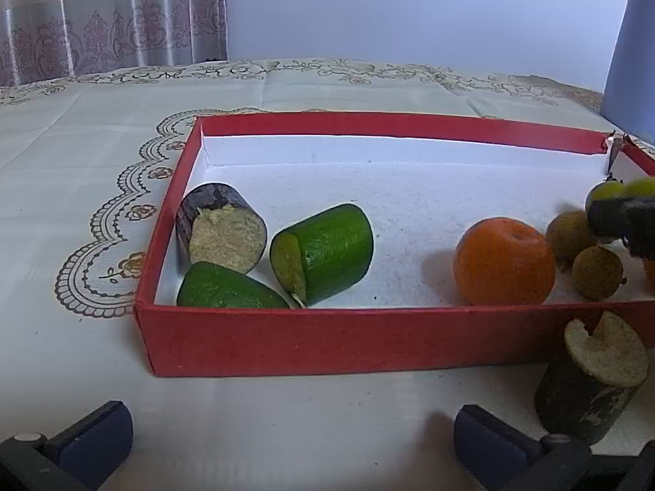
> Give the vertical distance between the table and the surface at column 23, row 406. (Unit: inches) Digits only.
0.0
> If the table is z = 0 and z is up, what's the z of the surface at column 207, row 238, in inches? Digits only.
1.0
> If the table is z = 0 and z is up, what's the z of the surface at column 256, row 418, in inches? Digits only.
0.0
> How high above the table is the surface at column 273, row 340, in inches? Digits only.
0.8
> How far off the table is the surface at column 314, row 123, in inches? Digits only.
1.1
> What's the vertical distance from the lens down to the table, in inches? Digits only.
5.1
